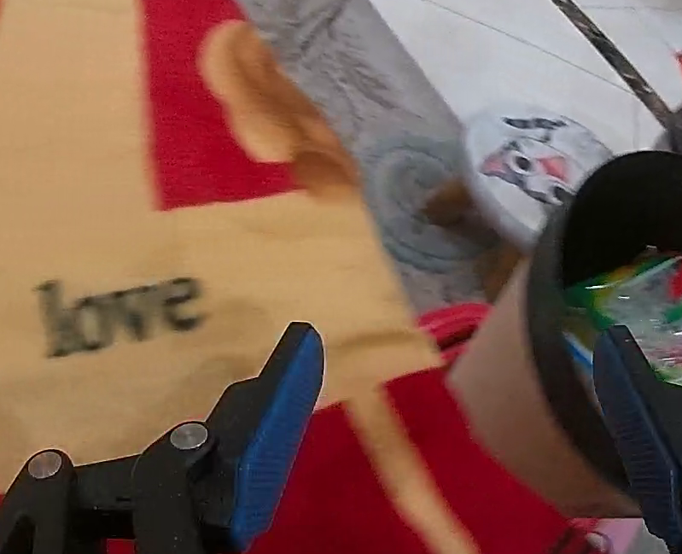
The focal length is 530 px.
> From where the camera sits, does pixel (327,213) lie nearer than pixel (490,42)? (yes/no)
yes
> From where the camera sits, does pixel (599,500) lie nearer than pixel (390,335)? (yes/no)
no
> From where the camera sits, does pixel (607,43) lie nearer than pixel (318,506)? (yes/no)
no
